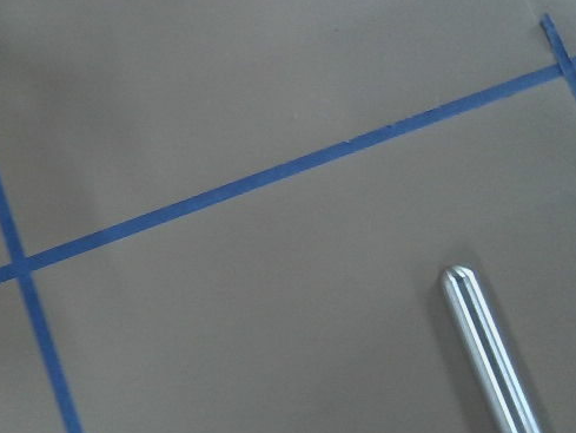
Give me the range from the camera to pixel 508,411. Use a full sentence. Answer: From where the picture was taken, pixel 508,411 is about 34.9 cm away.
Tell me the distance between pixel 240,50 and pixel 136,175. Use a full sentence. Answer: From pixel 240,50 to pixel 136,175 it is 11.3 cm.
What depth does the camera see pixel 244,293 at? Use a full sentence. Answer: The z-distance from the camera to pixel 244,293 is 35.7 cm.
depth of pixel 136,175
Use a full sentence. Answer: Pixel 136,175 is at a depth of 36.1 cm.
